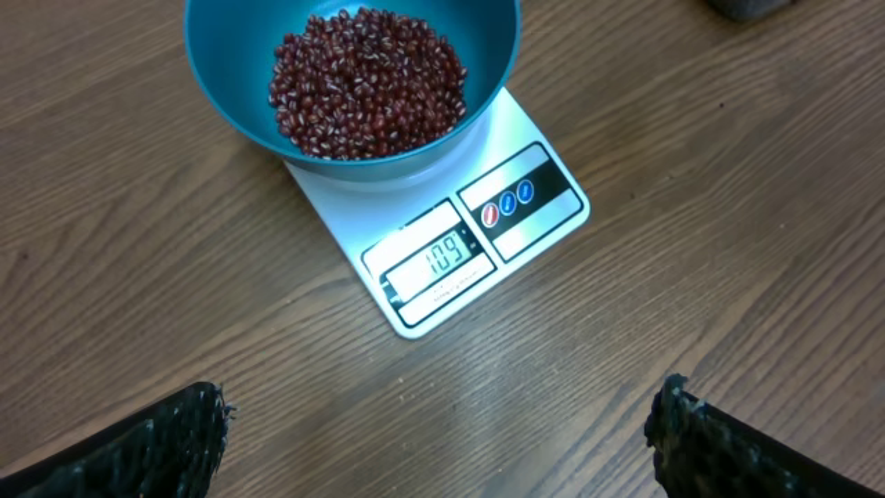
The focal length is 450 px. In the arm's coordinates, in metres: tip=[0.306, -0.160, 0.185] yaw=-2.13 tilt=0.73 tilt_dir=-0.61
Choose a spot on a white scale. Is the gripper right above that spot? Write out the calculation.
White scale: pixel (437, 230)
Spot straight below the gripper: (429, 387)
Offset right in the image ≈ 0.004 m
Offset up in the image ≈ 0.096 m
Image right, in the arm's axes = (cos(yaw), sin(yaw)) = (cos(-2.13), sin(-2.13)) = (-0.531, -0.848)
Image up, in the arm's axes = (-sin(yaw), cos(yaw)) = (0.848, -0.531)
Move = offset right × image right + offset up × image up = 0.004 × (-0.531, -0.848) + 0.096 × (0.848, -0.531) = (0.079, -0.054) m
Goal = tip + move = (0.306, -0.160) + (0.079, -0.054) = (0.385, -0.214) m
Distance to move = √(0.079² + (-0.054)²) = 0.096 m
Lined up (within 0.02 m)? 0.096 ≥ 0.02, so no
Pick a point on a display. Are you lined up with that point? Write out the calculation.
Display: pixel (434, 262)
Spot straight below the gripper: (429, 387)
Offset right in the image ≈ 0.002 m
Offset up in the image ≈ 0.076 m
Image right, in the arm's axes = (cos(yaw), sin(yaw)) = (cos(-2.13), sin(-2.13)) = (-0.531, -0.848)
Image up, in the arm's axes = (-sin(yaw), cos(yaw)) = (0.848, -0.531)
Move = offset right × image right + offset up × image up = 0.002 × (-0.531, -0.848) + 0.076 × (0.848, -0.531) = (0.063, -0.042) m
Goal = tip + move = (0.306, -0.160) + (0.063, -0.042) = (0.369, -0.202) m
Distance to move = √(0.063² + (-0.042)²) = 0.076 m
Lined up (within 0.02 m)? 0.076 ≥ 0.02, so no
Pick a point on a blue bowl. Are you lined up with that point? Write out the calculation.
Blue bowl: pixel (235, 28)
Spot straight below the gripper: (429, 387)
Offset right in the image ≈ -0.111 m
Offset up in the image ≈ 0.191 m
Image right, in the arm's axes = (cos(yaw), sin(yaw)) = (cos(-2.13), sin(-2.13)) = (-0.531, -0.848)
Image up, in the arm's axes = (-sin(yaw), cos(yaw)) = (0.848, -0.531)
Move = offset right × image right + offset up × image up = -0.111 × (-0.531, -0.848) + 0.191 × (0.848, -0.531) = (0.221, -0.007) m
Goal = tip + move = (0.306, -0.160) + (0.221, -0.007) = (0.527, -0.167) m
Distance to move = √(0.221² + (-0.007)²) = 0.221 m
Lined up (within 0.02 m)? 0.221 ≥ 0.02, so no
